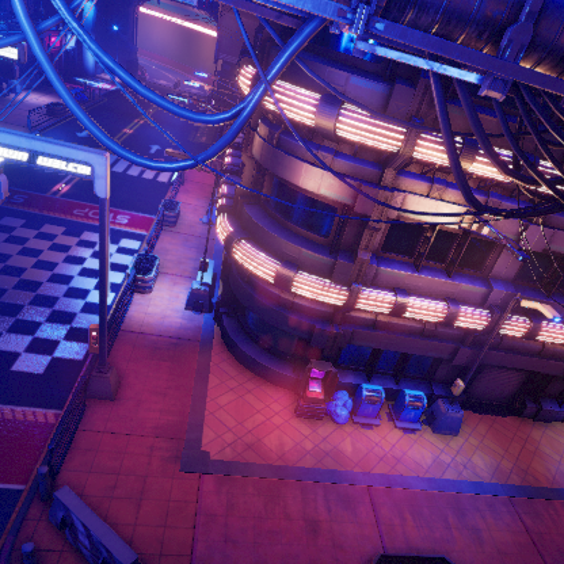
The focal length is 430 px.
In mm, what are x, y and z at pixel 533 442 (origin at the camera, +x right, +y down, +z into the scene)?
(9892, 6333, 15931)

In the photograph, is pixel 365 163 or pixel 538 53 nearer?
pixel 538 53

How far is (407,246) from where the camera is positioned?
552 inches

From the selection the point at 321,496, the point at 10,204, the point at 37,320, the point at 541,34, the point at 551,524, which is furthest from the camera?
the point at 10,204

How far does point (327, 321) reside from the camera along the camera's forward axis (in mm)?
14543

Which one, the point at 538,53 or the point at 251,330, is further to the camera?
the point at 251,330

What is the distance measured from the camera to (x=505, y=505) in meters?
12.9

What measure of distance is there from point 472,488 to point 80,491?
1166 centimetres

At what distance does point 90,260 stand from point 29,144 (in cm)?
1139

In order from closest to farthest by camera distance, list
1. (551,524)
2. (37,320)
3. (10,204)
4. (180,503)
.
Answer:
(180,503), (551,524), (37,320), (10,204)

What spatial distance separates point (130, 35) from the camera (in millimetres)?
67876

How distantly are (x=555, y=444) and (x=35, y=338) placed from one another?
1997 centimetres

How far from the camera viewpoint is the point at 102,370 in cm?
1310

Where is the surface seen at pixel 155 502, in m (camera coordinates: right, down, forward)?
(-3.23, 5.64, 10.60)

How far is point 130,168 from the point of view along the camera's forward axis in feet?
111

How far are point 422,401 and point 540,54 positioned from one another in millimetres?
10997

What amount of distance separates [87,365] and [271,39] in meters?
11.8

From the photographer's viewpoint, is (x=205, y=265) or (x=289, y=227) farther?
(x=205, y=265)

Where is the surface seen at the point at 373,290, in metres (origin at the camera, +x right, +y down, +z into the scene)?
(2.88, 0.34, 13.49)

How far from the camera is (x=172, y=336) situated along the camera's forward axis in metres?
16.8

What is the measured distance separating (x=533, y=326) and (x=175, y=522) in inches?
498

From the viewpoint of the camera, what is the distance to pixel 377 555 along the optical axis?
9.64m

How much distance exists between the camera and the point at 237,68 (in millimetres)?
15789
